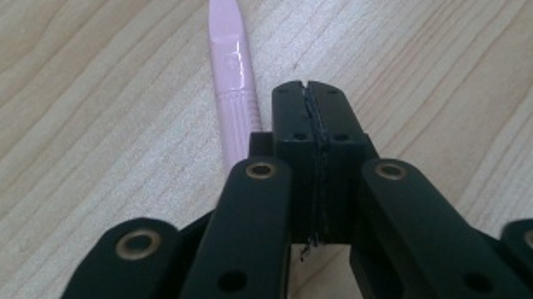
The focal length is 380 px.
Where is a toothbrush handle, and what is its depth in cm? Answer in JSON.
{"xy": [222, 42], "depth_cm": 12.7}
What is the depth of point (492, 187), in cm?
11.7
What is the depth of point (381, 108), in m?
0.123
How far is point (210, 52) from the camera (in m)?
0.126
